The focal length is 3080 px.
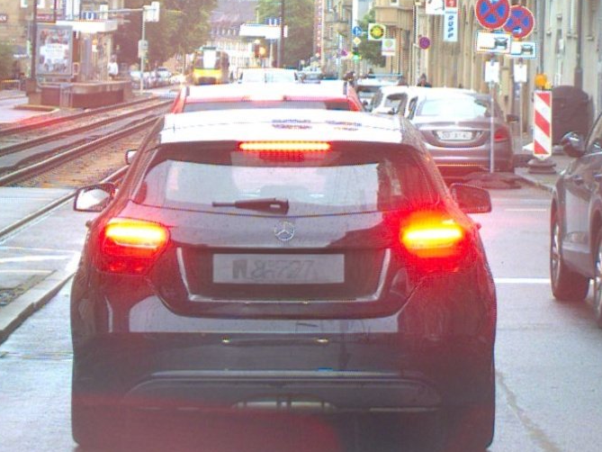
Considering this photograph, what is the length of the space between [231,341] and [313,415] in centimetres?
49

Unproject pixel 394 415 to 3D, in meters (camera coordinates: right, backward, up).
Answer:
(0.39, -12.80, -0.78)

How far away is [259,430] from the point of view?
488 inches

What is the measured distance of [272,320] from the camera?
12368mm

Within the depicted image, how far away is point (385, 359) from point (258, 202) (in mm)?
808

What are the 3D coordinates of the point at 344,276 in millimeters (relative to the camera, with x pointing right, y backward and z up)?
(173, -12343, -201)

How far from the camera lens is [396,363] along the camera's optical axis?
40.4 feet

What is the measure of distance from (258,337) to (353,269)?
0.47m

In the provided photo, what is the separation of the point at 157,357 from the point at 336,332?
724mm

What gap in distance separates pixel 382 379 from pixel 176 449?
91cm

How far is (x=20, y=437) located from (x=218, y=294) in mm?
1393

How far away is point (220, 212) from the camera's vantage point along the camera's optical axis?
12.4 metres

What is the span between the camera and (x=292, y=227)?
12386 millimetres

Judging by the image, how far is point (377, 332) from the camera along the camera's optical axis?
40.6ft

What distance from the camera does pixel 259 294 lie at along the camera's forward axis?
40.5 feet

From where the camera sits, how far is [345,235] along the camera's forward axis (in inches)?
486

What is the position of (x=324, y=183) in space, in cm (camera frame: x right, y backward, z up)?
(9, -1244, 17)

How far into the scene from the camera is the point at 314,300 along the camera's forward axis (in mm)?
12406
